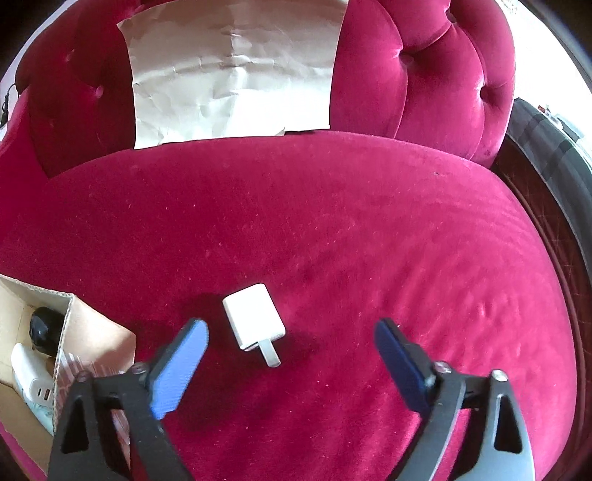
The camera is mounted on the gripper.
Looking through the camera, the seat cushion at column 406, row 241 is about 17.5 centimeters away.
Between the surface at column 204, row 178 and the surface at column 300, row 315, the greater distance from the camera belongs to the surface at column 204, row 178.
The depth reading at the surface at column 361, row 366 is 12.4 centimeters.
